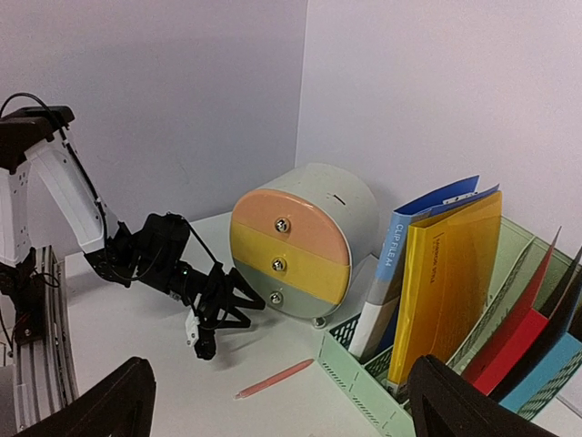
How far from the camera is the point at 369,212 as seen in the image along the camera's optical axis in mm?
522

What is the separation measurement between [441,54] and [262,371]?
66.0 cm

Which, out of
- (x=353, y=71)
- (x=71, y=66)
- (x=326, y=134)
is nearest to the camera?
(x=71, y=66)

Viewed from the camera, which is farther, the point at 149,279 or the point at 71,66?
the point at 71,66

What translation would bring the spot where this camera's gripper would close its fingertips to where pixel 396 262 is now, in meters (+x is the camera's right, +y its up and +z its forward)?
(0.120, 0.005, 0.226)

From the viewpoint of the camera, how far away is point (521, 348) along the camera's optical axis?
0.652 feet

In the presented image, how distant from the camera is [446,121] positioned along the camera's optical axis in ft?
1.750

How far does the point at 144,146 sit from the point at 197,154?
0.148 metres

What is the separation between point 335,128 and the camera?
2.621ft

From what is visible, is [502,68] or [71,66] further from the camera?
[71,66]

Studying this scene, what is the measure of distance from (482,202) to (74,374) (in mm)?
683

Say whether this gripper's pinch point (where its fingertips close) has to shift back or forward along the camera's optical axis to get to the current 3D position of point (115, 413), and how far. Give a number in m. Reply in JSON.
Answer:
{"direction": "back", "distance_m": 0.023}

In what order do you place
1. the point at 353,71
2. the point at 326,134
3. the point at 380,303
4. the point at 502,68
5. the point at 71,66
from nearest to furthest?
the point at 380,303 → the point at 502,68 → the point at 71,66 → the point at 353,71 → the point at 326,134

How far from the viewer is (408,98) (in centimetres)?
58.8

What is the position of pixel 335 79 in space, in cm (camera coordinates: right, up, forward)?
(13.1, 35.9, 74.6)

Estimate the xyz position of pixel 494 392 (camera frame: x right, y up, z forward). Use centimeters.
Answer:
(21.4, -17.7, 23.5)

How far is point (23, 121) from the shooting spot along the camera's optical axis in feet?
0.929

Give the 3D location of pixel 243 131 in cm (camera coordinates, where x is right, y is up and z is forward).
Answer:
(-11.3, 24.0, 83.2)

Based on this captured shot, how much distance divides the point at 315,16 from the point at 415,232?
0.723 meters

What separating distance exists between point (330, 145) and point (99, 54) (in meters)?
0.622

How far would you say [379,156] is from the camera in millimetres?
701

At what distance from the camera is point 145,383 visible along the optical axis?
9.3 cm

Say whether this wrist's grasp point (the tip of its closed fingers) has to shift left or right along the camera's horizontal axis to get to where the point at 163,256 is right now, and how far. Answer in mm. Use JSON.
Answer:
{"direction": "left", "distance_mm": 175}

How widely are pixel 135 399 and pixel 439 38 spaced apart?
669 mm

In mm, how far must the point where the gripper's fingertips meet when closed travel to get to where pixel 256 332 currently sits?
475

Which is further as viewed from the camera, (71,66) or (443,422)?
(71,66)

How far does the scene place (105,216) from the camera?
404 millimetres
